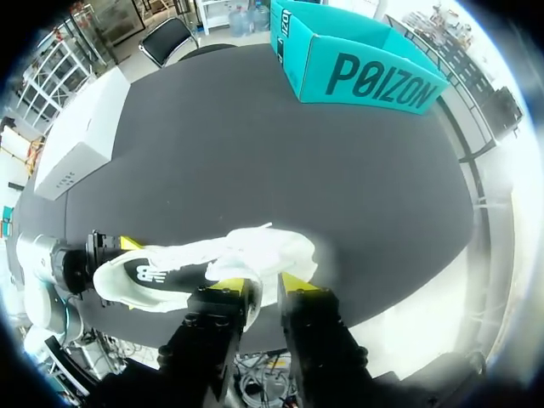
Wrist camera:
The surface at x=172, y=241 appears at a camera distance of 25.6 centimetres.
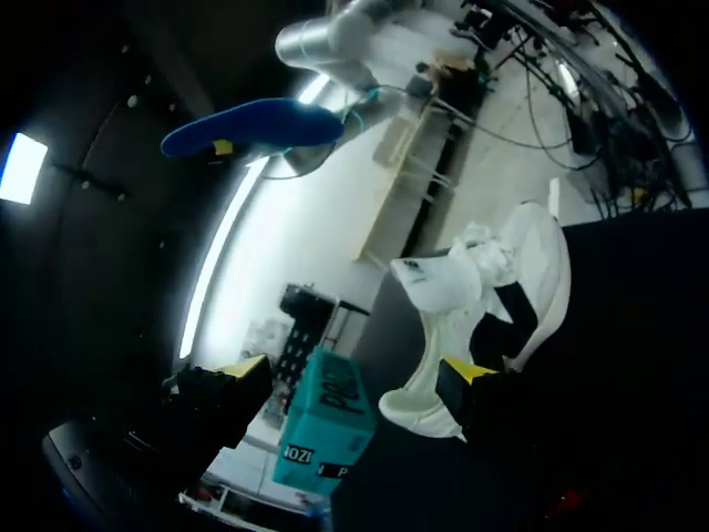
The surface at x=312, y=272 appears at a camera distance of 312.0 centimetres.
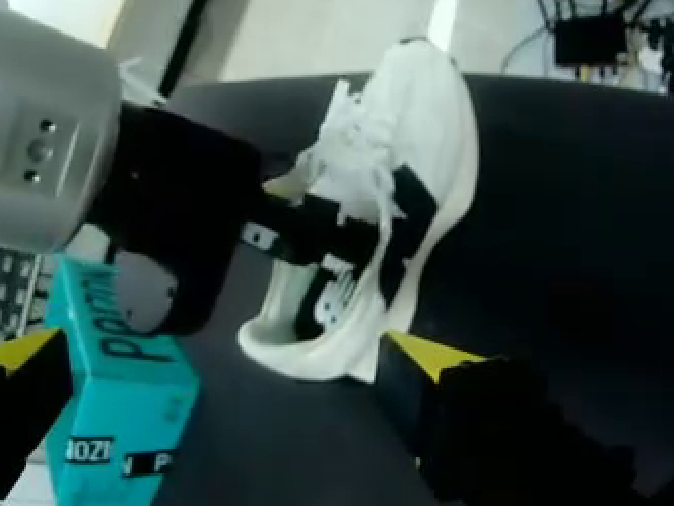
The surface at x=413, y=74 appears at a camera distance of 30.7 centimetres.
